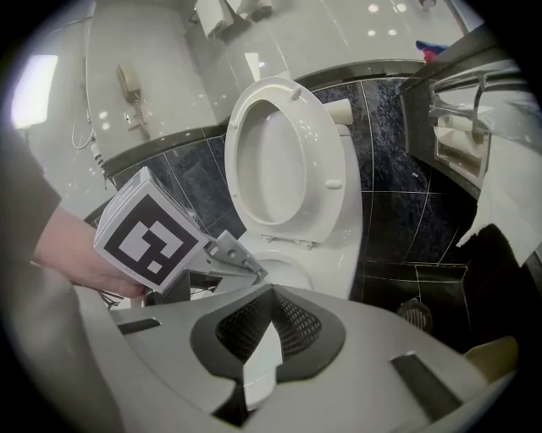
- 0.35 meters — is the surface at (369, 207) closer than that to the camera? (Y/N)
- N
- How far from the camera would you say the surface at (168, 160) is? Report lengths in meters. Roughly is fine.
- ~0.42 meters
